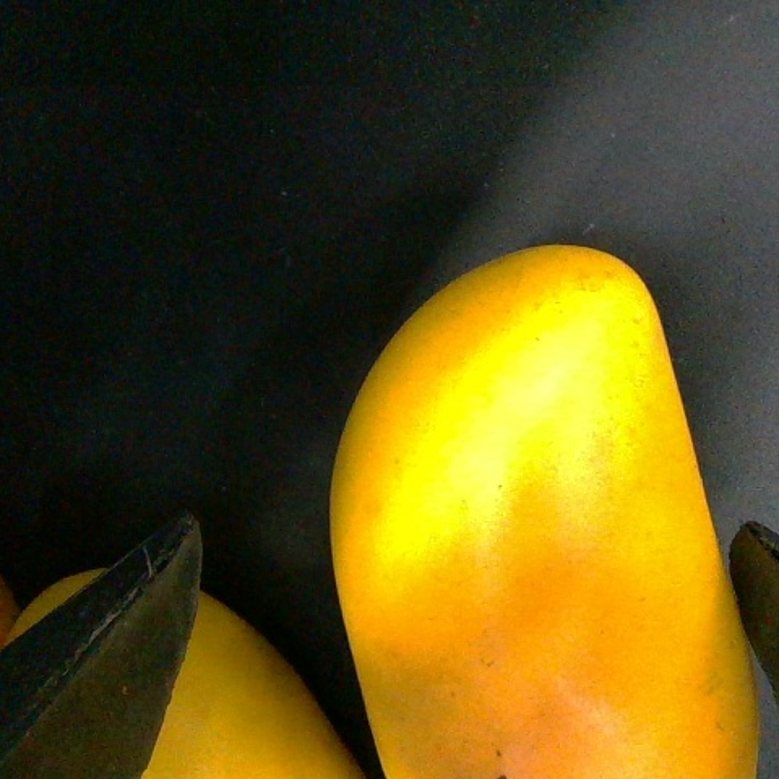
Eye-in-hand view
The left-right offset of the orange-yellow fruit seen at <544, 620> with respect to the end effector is 0.9 centimeters right.
